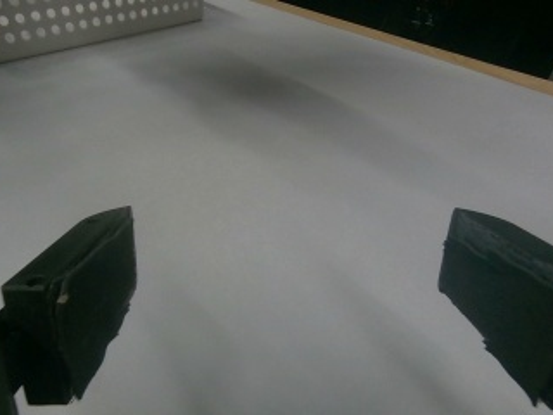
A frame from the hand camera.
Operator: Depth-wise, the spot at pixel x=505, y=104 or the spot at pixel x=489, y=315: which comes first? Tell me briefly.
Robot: The spot at pixel x=489, y=315, I think.
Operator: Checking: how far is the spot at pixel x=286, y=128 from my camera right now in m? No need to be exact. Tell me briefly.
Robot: Looks like 0.30 m.
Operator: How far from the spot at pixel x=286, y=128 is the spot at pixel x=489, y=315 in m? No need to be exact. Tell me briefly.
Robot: approx 0.23 m
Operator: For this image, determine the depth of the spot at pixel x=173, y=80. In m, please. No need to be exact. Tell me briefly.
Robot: Roughly 0.35 m.
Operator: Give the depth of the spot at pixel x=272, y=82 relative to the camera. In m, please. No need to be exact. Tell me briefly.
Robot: Depth: 0.36 m.
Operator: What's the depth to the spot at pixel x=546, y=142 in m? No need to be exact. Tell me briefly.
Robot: 0.30 m from the camera.
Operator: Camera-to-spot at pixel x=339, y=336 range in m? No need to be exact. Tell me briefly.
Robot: 0.17 m, roughly.
